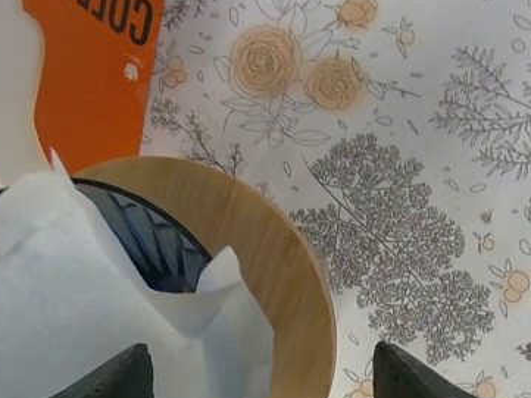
How far from the tips of my gripper is the orange COFFEE label at (99,13) (meters)?
about 0.213 m
